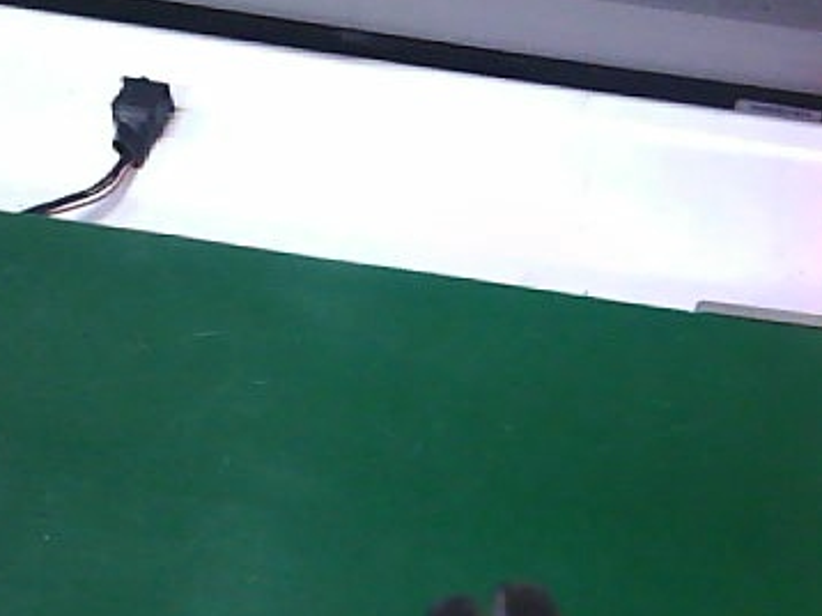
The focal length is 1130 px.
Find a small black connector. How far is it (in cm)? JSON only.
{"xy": [143, 106], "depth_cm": 48.1}
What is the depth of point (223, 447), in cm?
32.3
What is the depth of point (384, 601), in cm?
29.9
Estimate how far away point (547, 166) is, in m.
0.490
